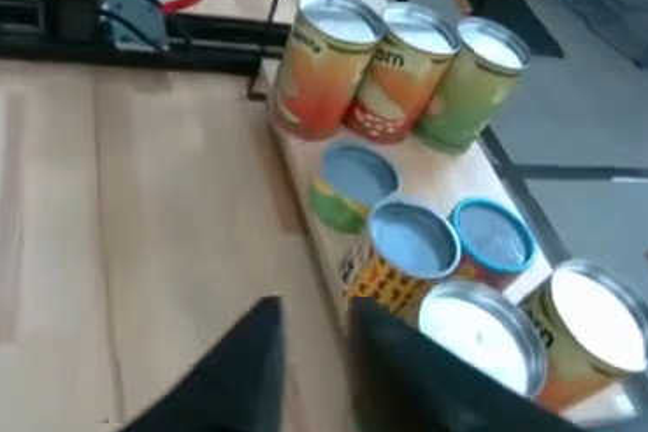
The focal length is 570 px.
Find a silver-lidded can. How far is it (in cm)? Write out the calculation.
Position in the image: (462, 315)
Edges: (427, 291), (547, 371)
Size in pixels = sqrt((547 - 427)^2 + (371 - 291)^2) = 144 px
Actual size: about 6.8 cm
Distance = focal length * actual size / size in pixels = 570 * 6.8 / 144 = 26.9 cm
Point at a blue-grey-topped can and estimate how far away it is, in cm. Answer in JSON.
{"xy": [404, 257], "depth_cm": 35.6}
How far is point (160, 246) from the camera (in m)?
0.433
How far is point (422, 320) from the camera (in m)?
0.277
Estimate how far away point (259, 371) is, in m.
0.074
